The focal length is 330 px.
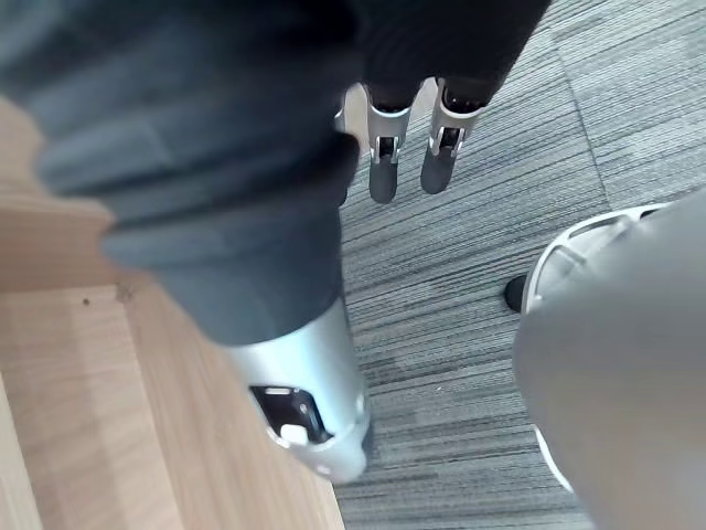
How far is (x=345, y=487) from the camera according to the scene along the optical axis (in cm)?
67.1

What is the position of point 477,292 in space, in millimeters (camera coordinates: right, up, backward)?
(225, -24, -564)

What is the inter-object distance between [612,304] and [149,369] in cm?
82.5

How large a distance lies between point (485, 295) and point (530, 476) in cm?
30.6

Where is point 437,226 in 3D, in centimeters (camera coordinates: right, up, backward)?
(16.3, 8.9, -58.1)

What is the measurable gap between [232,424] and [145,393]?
0.759 feet

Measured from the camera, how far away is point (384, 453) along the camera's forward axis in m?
0.638

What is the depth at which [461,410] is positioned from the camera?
583mm

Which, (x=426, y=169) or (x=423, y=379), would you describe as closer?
(x=426, y=169)

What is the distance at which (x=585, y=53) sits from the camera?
19.17 inches

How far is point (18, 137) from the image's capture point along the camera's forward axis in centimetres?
26.9

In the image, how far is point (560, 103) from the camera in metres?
0.503

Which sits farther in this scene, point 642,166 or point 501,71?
point 642,166

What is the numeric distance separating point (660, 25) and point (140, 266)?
71.1cm

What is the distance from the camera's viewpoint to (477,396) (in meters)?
0.573

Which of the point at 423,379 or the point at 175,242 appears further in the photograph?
the point at 423,379

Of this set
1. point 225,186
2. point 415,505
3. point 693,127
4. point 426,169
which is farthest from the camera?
point 415,505

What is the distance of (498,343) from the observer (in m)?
0.557

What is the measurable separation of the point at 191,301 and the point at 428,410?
0.611 m

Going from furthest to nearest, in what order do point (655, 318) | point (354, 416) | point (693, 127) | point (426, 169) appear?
point (693, 127)
point (426, 169)
point (655, 318)
point (354, 416)

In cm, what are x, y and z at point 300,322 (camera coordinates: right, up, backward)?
(-0.7, -0.8, -5.7)

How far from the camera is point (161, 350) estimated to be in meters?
0.721

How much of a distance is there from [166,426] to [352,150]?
0.845 meters
